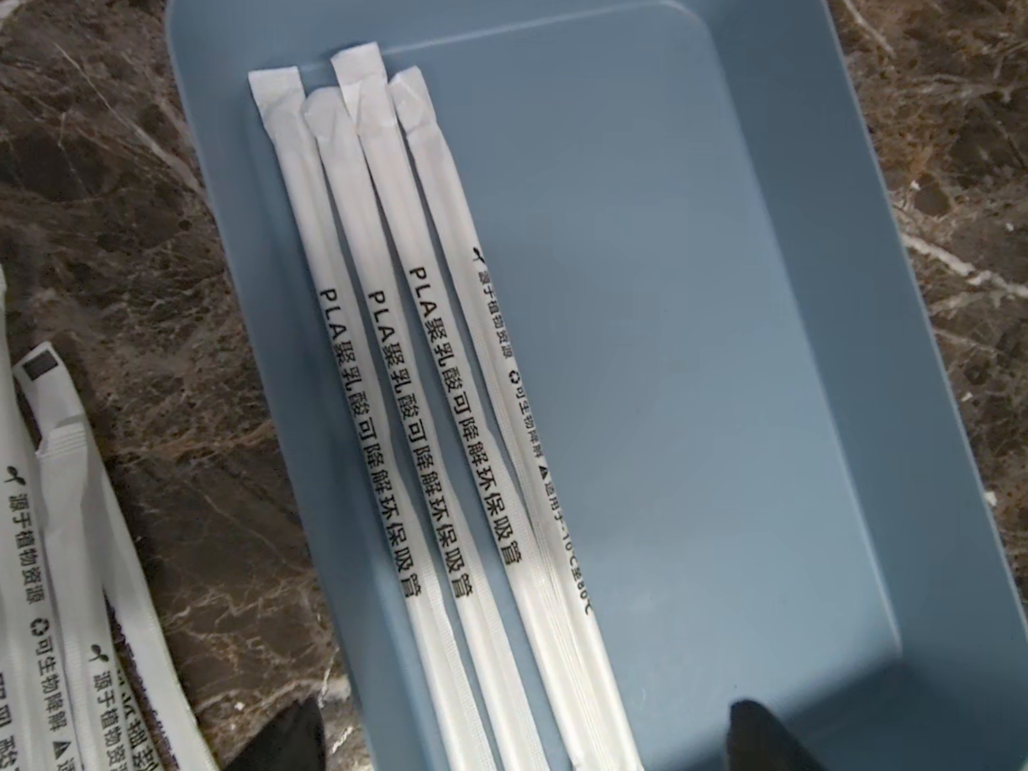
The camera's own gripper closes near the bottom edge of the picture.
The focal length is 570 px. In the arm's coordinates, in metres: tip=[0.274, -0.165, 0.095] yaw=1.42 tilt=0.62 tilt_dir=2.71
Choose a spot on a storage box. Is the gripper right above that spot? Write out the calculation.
Storage box: pixel (721, 353)
Spot straight below the gripper: (461, 619)
Error right in the picture ≈ 0.092 m
Error up in the picture ≈ 0.081 m
Picture right, in the arm's axes = (cos(yaw), sin(yaw)) = (cos(1.42), sin(1.42)) = (0.150, 0.989)
Picture up, in the arm's axes = (-sin(yaw), cos(yaw)) = (-0.989, 0.150)
Move = error right · picture right + error up · picture up = 0.092 · (0.150, 0.989) + 0.081 · (-0.989, 0.150) = (-0.066, 0.103) m
New position = tip + move = (0.274, -0.165) + (-0.066, 0.103) = (0.208, -0.062) m
Length of the move = √((-0.066)² + 0.103²) = 0.122 m
Lined up (within 0.02 m)? 0.122 ≥ 0.02, so no
